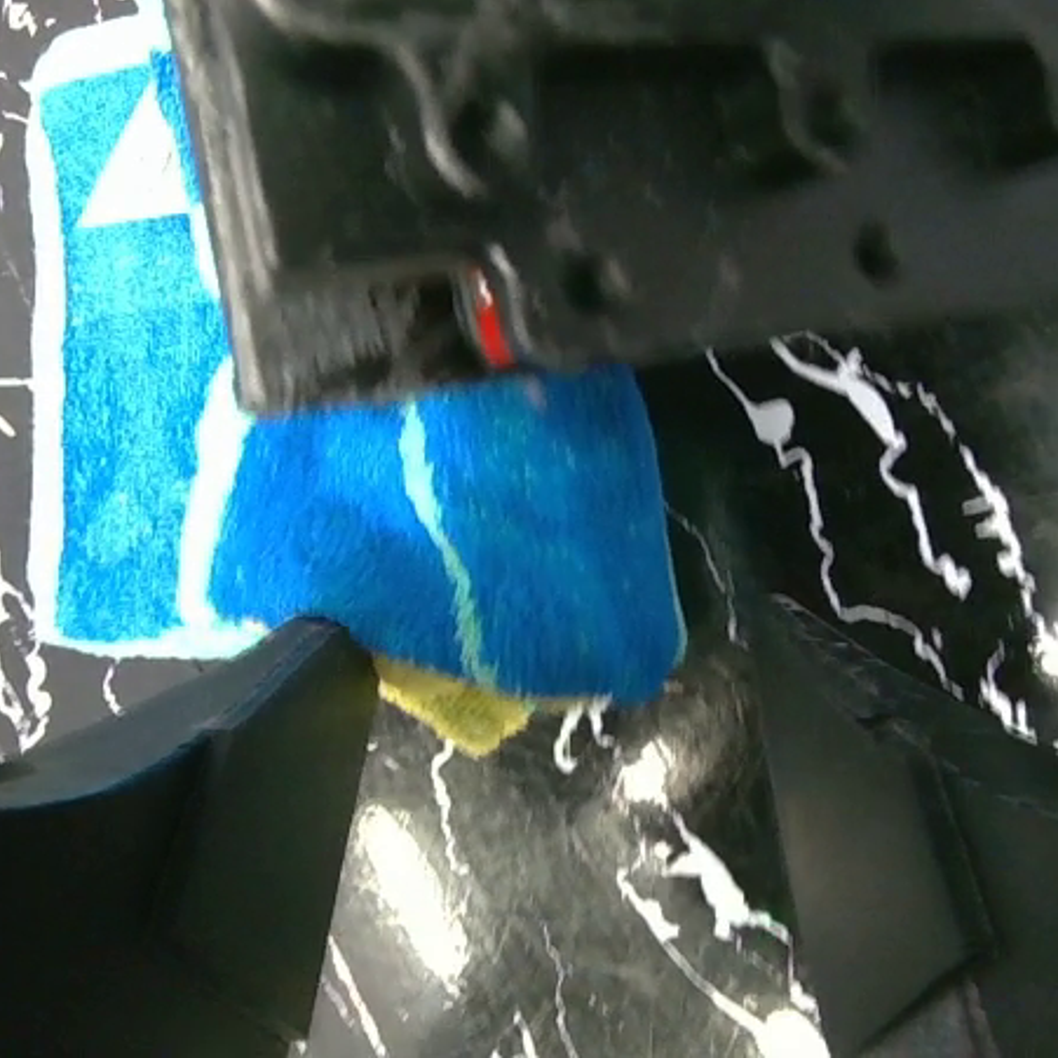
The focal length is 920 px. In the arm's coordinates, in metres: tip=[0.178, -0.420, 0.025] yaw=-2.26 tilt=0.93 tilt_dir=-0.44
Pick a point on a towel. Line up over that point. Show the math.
Towel: pixel (472, 524)
Spot straight below the gripper: (566, 622)
Error right in the picture ≈ -0.001 m
Error up in the picture ≈ 0.016 m
Picture right, in the arm's axes = (cos(yaw), sin(yaw)) = (cos(-2.26), sin(-2.26)) = (-0.636, -0.772)
Picture up, in the arm's axes = (-sin(yaw), cos(yaw)) = (0.772, -0.636)
Move = error right × picture right + error up × picture up = -0.001 × (-0.636, -0.772) + 0.016 × (0.772, -0.636) = (0.013, -0.009) m
Goal = tip + move = (0.178, -0.420) + (0.013, -0.009) = (0.191, -0.429) m
Length of the move = √(0.013² + (-0.009)²) = 0.016 m
Lined up before the move (within 0.02 m)? 0.016 < 0.02, so yes
